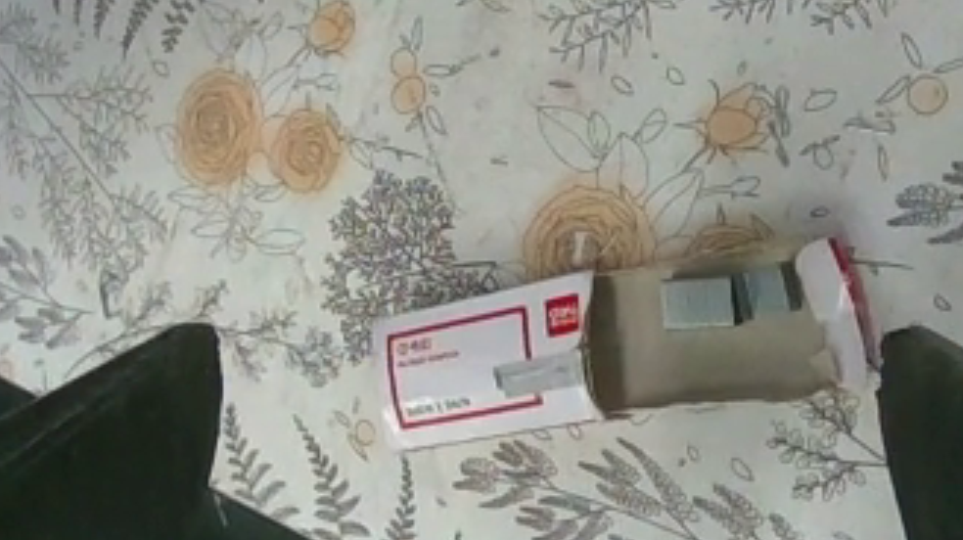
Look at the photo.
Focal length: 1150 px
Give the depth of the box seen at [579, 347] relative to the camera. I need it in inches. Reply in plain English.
Measured from the camera, the box seen at [579, 347] is 11.4in away.
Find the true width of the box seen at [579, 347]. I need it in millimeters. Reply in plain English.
The physical width of the box seen at [579, 347] comes out to 35mm.
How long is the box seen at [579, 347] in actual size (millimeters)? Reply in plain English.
Measured along its longest side, the box seen at [579, 347] is about 131mm.
